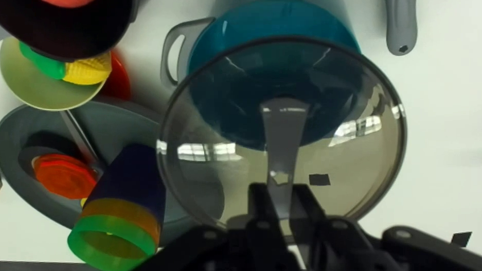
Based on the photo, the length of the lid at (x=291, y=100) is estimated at 10cm.
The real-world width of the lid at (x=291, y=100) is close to 6cm.
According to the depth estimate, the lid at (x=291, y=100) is 15cm from the camera.
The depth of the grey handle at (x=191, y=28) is 22cm.
